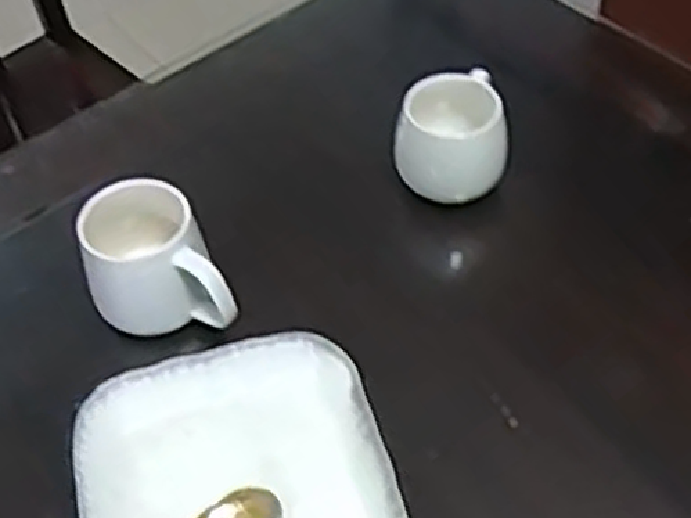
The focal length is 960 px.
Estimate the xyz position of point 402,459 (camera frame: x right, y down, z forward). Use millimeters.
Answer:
(37, 132, 639)

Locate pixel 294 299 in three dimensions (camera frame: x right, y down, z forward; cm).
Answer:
(-4.3, 3.4, 79.9)

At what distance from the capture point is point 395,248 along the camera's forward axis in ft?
2.704

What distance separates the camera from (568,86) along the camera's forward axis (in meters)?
1.122

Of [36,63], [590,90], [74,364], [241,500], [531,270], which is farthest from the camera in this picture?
[36,63]

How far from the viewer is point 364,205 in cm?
85.5

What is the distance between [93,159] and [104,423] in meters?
0.286

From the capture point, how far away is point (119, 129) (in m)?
0.868

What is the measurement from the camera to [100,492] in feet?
2.051

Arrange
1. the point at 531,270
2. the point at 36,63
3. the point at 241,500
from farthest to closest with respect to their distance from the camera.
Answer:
1. the point at 36,63
2. the point at 531,270
3. the point at 241,500

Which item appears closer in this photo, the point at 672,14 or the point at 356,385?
the point at 356,385

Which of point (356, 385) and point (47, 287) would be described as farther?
point (47, 287)

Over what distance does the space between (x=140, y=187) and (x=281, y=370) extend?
0.570 feet

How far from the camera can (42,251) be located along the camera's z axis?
789mm

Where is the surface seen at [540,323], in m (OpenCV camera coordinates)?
(0.151, 0.050, 0.757)

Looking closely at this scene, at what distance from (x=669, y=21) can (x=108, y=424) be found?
4.494 ft

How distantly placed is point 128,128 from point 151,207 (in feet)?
0.632

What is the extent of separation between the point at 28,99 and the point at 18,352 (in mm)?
1029

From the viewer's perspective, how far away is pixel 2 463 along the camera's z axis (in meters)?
0.672

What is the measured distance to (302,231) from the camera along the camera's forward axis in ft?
2.750

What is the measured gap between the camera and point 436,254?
83.1 cm

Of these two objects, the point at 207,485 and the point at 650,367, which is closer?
the point at 207,485

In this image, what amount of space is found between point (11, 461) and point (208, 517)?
16.0cm
